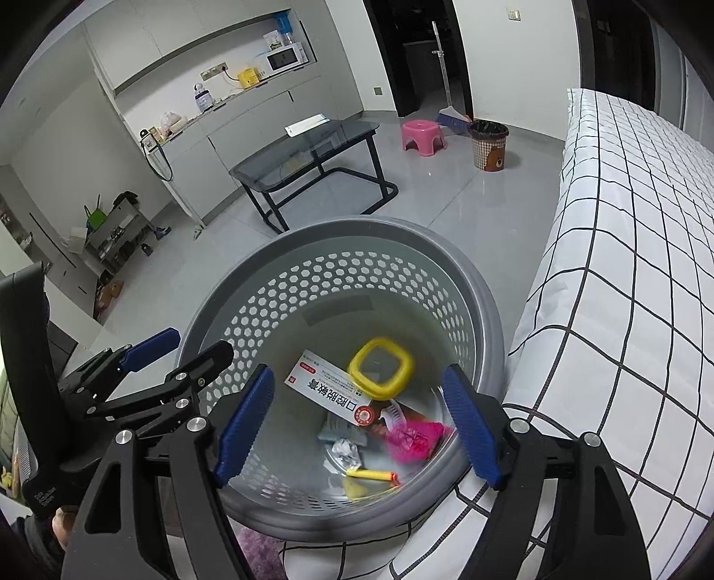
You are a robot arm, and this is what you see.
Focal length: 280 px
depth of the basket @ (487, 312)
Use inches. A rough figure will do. That's 6 inches.
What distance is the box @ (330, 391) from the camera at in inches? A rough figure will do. Close to 13 inches.
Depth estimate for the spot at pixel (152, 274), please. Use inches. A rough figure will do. I'd say 75 inches.
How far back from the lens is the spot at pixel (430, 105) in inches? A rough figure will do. Roughly 92 inches from the viewpoint.
